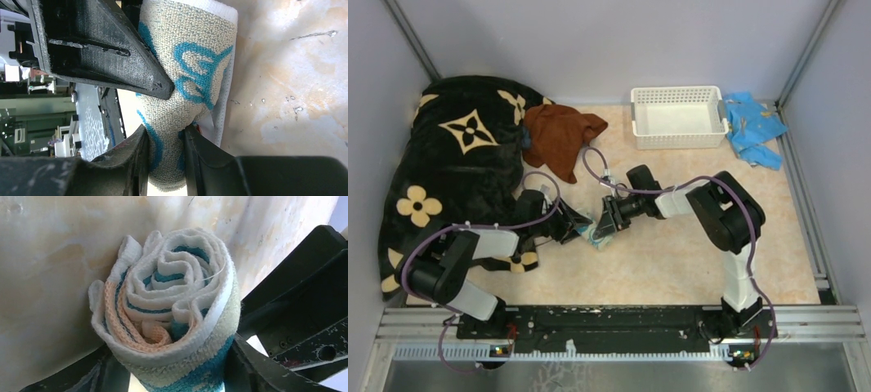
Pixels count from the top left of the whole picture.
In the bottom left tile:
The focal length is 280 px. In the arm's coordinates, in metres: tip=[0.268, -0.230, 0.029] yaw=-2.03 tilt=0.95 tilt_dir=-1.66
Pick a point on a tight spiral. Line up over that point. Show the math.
Tight spiral: pixel (172, 314)
Going straight down, the gripper lands at: (144, 319)
Offset right in the image ≈ -0.028 m, after correcting for the viewing angle (in raw pixels, the point is right of the landing spot)
Offset up in the image ≈ 0.038 m
Image right, in the arm's axes = (cos(yaw), sin(yaw)) = (cos(-2.03), sin(-2.03)) = (-0.443, -0.896)
Image up, in the arm's axes = (-sin(yaw), cos(yaw)) = (0.896, -0.443)
Move = offset right * image right + offset up * image up = -0.028 * (-0.443, -0.896) + 0.038 * (0.896, -0.443) = (0.046, 0.008) m
New position = tip + move = (0.268, -0.230) + (0.046, 0.008) = (0.314, -0.222) m
Distance to move = sqrt(0.046^2 + 0.008^2) = 0.047 m
Lined up before moving (within 0.02 m)? 0.047 >= 0.02, so no
